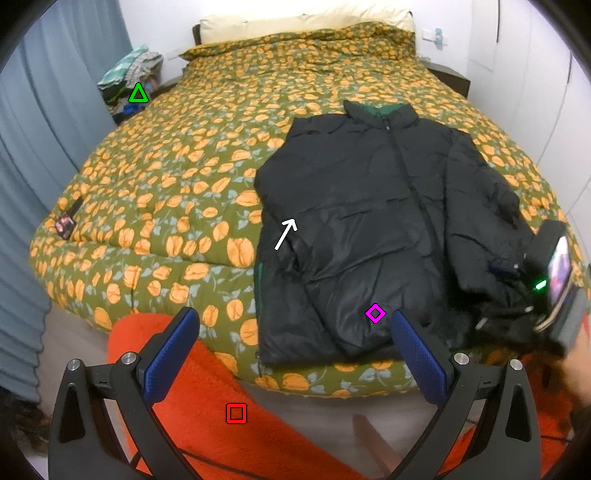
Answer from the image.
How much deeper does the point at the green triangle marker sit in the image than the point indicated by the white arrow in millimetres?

~1022 mm.

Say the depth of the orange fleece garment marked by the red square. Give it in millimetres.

~183 mm.

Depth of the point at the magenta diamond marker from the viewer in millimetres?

~210 mm.

